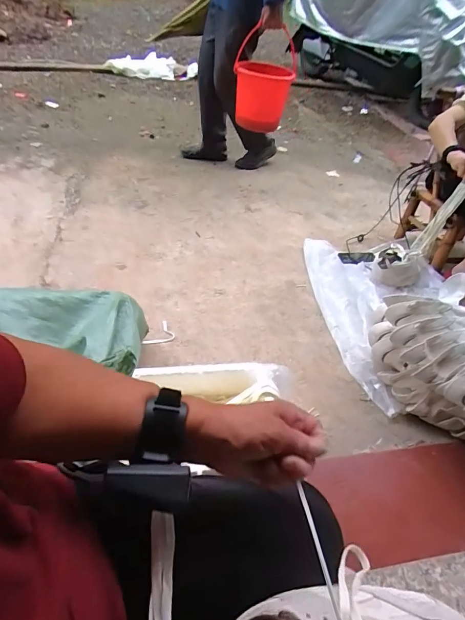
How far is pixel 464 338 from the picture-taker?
85.2 centimetres

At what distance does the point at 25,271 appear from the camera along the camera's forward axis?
133.9 centimetres

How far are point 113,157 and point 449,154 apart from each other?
5.531ft

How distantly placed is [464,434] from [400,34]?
2105 mm

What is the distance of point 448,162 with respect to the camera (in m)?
1.065

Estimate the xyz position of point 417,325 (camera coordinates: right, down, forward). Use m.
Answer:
(0.444, 0.036, 0.896)

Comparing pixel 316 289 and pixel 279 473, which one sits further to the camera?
pixel 316 289

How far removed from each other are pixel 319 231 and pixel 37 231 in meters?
1.169

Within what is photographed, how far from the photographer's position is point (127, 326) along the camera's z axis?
0.905 meters

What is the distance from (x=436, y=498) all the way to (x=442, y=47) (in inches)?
92.15

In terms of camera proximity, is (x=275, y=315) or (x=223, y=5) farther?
(x=223, y=5)

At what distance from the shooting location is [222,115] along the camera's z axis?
1.769 metres

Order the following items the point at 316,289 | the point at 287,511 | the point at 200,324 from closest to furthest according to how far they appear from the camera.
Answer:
the point at 287,511, the point at 200,324, the point at 316,289

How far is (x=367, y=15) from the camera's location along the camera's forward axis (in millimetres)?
2095

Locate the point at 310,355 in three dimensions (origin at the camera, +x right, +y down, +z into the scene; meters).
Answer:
(0.232, 0.137, 1.115)

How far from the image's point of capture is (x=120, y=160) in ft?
6.750

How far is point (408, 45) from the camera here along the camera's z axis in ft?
6.884

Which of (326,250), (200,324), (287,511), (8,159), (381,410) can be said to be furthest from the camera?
(8,159)

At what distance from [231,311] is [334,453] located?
535 mm

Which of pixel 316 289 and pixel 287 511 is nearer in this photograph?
pixel 287 511

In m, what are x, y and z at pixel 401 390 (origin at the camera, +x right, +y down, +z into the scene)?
(0.454, 0.215, 1.002)

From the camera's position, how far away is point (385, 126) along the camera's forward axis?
2431 millimetres

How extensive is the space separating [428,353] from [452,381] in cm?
7.6
